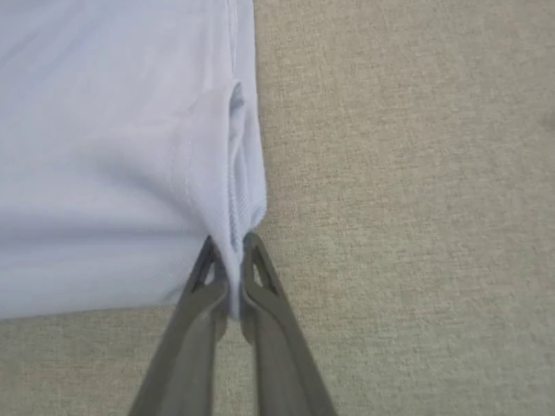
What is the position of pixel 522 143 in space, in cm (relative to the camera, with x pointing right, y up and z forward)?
(11.1, 3.0, 17.4)

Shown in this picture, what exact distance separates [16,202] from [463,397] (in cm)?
21.9

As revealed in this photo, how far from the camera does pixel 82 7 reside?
8.60 inches

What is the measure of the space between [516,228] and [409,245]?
44 mm

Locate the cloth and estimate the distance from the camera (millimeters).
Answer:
(19, 169), 175 millimeters

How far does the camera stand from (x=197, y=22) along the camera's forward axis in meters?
0.205

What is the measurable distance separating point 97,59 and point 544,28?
25.3cm

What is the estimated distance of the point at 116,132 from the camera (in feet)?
0.568

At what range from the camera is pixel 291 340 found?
0.067 metres

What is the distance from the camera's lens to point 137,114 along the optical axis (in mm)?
185

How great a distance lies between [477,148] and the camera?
17.5cm

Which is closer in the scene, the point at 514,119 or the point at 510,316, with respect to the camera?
the point at 510,316

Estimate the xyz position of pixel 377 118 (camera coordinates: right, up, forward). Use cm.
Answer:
(5.0, 4.5, 18.3)

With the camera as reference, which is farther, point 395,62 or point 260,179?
point 395,62

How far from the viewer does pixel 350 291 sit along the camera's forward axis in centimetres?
15.7

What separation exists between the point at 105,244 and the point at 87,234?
0.011 meters

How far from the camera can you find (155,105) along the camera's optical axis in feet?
0.608

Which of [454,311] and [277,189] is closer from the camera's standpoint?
[454,311]
